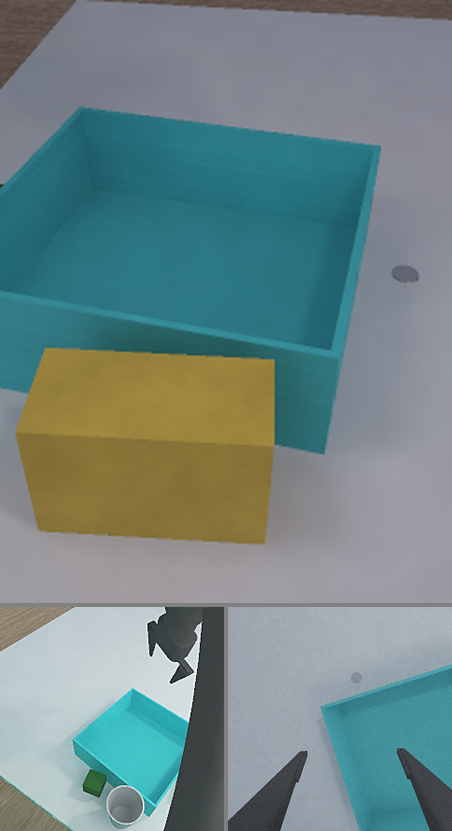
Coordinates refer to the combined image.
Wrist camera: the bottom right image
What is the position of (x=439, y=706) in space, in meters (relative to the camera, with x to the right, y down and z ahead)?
(0.188, -0.024, 0.361)

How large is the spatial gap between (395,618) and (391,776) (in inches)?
12.54

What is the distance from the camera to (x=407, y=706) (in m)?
0.380

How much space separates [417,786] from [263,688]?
455 millimetres

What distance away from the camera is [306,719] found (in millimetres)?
466

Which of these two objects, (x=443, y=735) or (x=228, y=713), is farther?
(x=228, y=713)

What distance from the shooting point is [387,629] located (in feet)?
1.225

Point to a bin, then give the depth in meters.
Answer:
(432, 732), 0.372 meters

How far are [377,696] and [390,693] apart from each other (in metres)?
0.027

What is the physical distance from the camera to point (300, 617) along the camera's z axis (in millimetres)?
430

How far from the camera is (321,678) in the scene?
0.437 metres

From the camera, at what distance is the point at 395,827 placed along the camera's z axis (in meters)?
0.367

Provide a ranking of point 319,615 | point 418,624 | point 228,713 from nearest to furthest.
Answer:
point 418,624 < point 319,615 < point 228,713

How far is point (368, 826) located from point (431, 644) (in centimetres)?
37.8

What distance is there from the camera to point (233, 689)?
20.61 inches

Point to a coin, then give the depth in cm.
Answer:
(356, 677), 40.7 cm

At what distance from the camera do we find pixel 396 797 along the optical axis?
418 mm

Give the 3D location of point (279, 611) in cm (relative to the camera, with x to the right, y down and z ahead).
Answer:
(-13.4, -24.0, 44.4)
